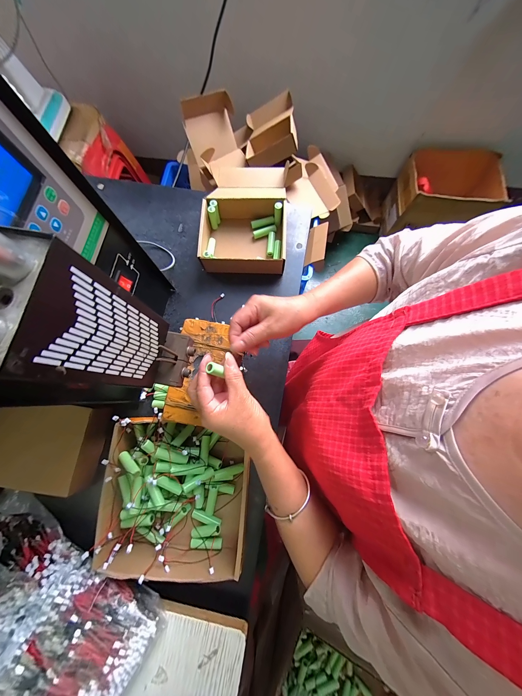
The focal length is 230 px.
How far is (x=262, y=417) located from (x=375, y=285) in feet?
0.85

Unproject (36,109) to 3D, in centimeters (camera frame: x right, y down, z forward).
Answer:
(-81.2, -86.3, 84.0)

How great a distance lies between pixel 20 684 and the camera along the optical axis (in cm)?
26.8

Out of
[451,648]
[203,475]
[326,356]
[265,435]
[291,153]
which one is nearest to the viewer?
[451,648]

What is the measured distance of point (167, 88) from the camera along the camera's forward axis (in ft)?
3.54

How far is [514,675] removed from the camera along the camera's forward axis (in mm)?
122

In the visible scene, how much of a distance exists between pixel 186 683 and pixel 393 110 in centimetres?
140.9

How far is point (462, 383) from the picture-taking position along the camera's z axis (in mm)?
169

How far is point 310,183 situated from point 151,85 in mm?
903

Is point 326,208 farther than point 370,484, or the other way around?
point 326,208

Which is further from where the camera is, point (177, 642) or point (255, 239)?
point (255, 239)

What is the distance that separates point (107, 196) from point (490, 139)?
1.40 metres

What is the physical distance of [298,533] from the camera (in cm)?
27.0

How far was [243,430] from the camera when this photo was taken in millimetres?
258

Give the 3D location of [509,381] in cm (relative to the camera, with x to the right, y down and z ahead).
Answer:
(16.0, 2.2, 14.9)

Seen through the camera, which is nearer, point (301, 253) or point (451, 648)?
point (451, 648)

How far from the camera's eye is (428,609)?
15.8 centimetres

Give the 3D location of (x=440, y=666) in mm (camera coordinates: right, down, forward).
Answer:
(115, 203, 148)

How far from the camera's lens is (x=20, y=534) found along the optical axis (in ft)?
1.16

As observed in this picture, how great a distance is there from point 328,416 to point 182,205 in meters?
0.53

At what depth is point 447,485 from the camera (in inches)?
6.33

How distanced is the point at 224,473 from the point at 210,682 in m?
0.25

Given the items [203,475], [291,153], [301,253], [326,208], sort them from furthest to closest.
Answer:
[326,208] > [291,153] > [301,253] > [203,475]
